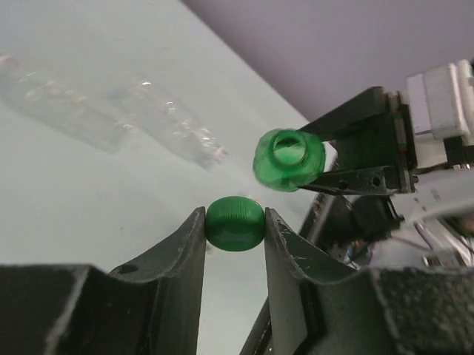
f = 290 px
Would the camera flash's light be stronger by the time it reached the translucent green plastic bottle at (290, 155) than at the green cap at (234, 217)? No
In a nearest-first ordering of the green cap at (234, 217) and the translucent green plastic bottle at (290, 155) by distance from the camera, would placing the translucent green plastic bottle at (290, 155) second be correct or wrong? Correct
